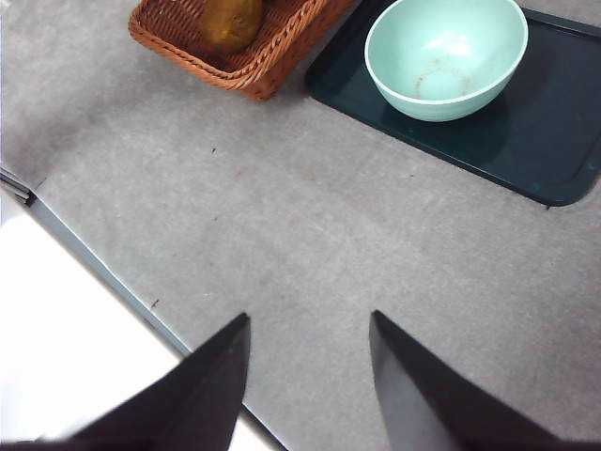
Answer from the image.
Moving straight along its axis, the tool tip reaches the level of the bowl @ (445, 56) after 306 mm.
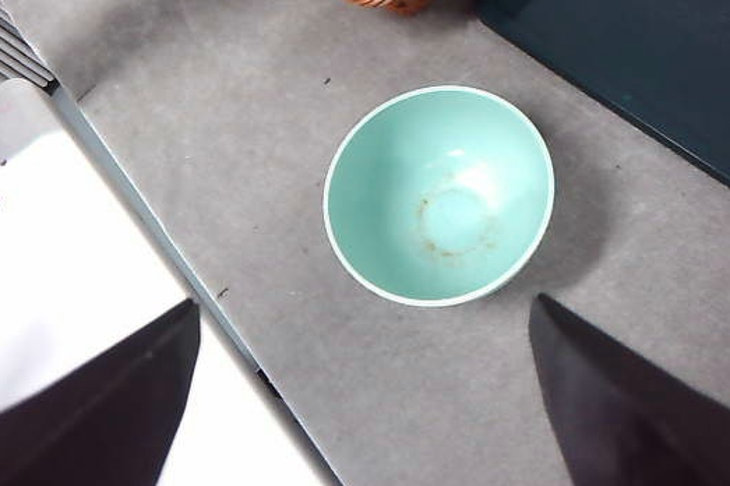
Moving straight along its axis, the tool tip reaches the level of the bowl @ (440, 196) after 240 mm.
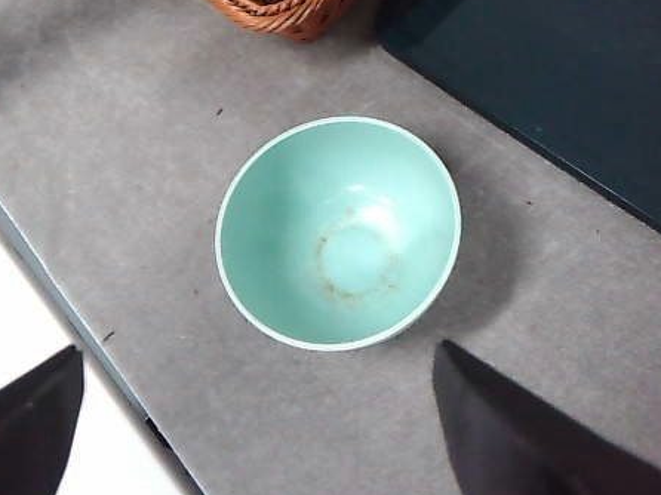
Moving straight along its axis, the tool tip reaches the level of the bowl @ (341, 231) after 241 mm.
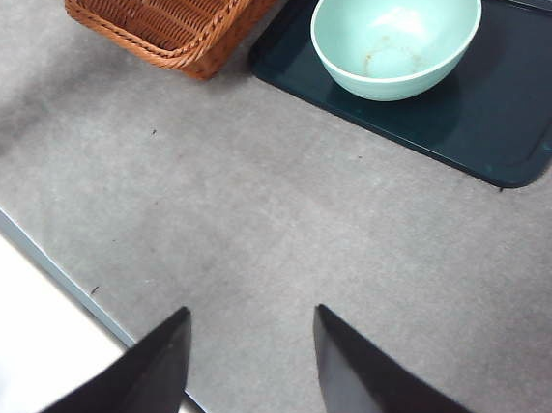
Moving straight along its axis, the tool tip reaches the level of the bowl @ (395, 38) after 303 mm.
